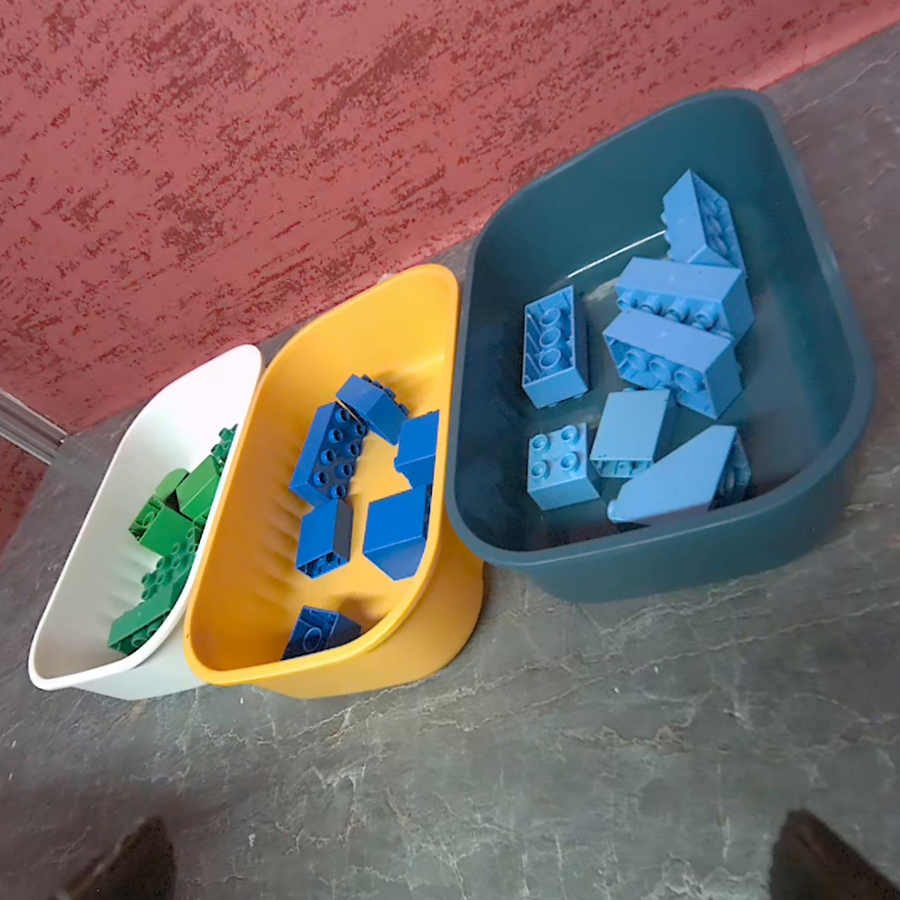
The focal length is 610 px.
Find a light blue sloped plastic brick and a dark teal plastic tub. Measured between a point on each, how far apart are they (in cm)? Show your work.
Light blue sloped plastic brick: at (676, 356), depth ≈ 28.0 cm
Dark teal plastic tub: at (567, 232), depth ≈ 37.4 cm
Offset across the image ≈ 9.8 cm
Depth offset = 37.4 − 28.0 = 9.4 cm
Distance = √(offset across the image² + depth offset²) = √(9.8² + 9.4²) = 13.6 cm
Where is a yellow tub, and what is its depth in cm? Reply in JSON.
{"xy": [385, 334], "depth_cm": 42.5}
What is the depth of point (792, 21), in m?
0.39
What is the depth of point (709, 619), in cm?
25.1
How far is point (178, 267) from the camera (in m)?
0.60
